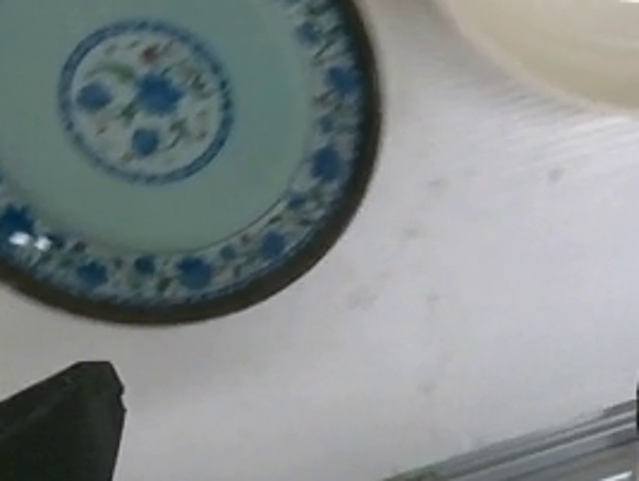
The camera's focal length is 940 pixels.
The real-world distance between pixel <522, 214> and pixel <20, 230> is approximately 17 centimeters.
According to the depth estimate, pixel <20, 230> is 32 centimeters from the camera.
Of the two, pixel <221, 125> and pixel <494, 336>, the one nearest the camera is pixel <221, 125>.
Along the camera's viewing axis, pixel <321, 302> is 35 centimeters out.
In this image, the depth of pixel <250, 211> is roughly 32 centimeters.
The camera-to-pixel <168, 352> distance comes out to 36 centimeters.
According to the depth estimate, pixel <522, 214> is 34 centimeters from the camera.
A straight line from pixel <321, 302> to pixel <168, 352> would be 6 centimeters long.
